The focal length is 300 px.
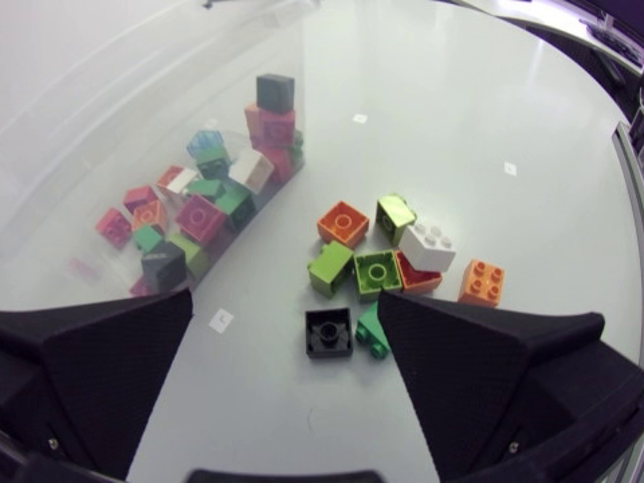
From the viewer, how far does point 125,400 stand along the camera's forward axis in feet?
0.188

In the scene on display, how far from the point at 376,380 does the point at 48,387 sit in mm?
207

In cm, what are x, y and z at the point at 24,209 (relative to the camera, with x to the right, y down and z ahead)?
(-12.1, -1.0, 8.0)

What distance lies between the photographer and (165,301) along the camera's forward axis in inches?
3.34

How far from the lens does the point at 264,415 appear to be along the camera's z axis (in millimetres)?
194

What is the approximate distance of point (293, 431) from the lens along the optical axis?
0.614ft

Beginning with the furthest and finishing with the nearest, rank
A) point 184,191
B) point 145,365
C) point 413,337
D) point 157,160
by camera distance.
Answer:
point 184,191 → point 157,160 → point 413,337 → point 145,365

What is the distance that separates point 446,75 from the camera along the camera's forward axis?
410 mm

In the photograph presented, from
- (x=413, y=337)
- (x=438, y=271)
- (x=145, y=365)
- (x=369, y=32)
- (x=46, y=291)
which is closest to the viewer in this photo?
(x=145, y=365)

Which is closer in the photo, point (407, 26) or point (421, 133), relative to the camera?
point (421, 133)

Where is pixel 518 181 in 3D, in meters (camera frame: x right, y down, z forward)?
(0.225, -0.061, 0.288)

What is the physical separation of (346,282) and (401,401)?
0.347ft

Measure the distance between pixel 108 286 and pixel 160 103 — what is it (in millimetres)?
120

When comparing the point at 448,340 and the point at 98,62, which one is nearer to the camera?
the point at 448,340

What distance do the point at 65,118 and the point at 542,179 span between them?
1.684 feet

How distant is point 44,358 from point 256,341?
0.201 meters

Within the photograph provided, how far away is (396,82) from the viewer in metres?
0.402

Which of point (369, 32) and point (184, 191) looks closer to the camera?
point (184, 191)

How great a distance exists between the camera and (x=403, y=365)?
0.096 metres

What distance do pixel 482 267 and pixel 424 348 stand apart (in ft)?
0.558

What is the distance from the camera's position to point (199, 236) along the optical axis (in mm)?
221

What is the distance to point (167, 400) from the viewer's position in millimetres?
198

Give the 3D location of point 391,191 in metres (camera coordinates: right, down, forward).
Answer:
(0.069, -0.049, 0.293)
